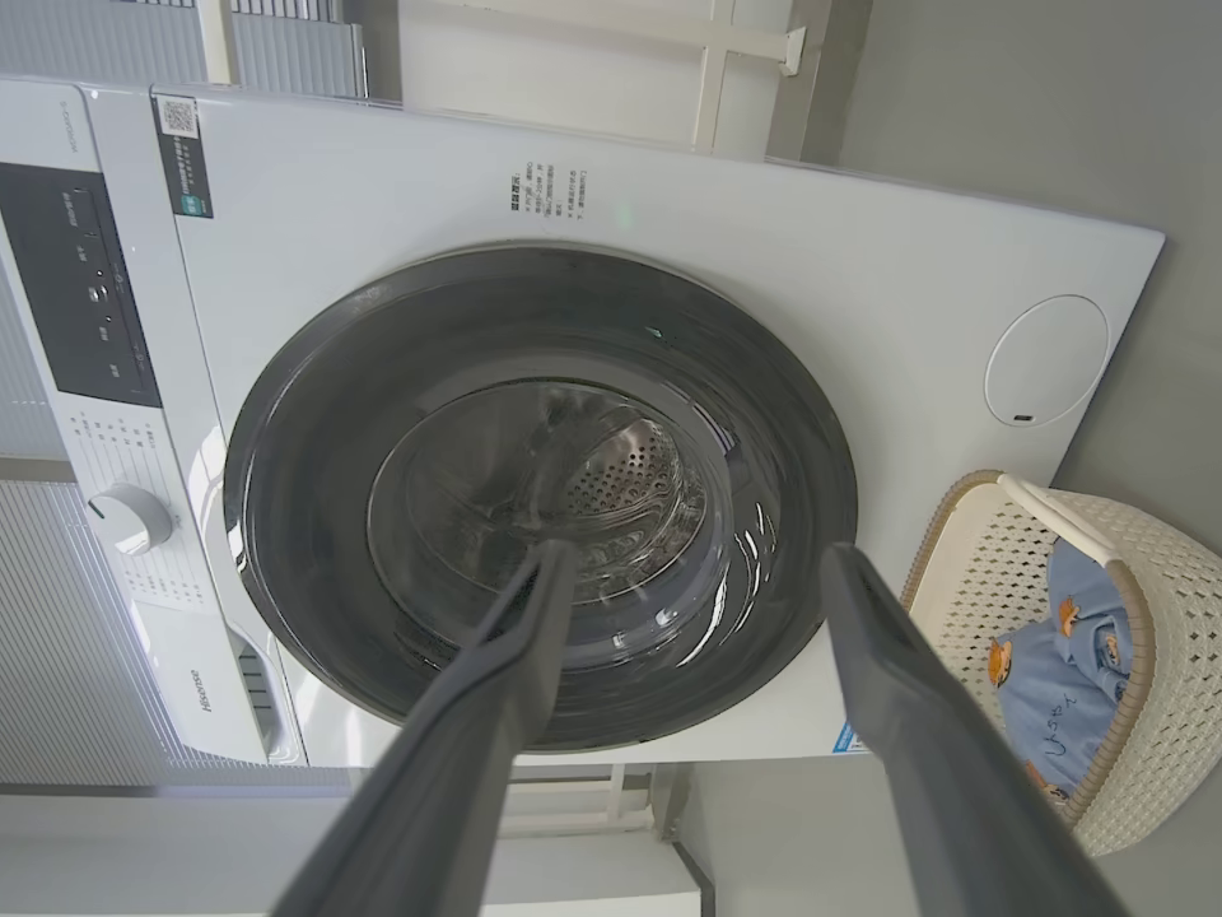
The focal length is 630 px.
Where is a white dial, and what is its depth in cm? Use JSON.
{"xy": [129, 520], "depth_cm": 45.1}
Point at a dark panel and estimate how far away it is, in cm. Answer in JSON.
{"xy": [75, 287], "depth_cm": 38.5}
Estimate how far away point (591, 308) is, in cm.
39.5
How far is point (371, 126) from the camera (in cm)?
36.0
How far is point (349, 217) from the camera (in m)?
0.382
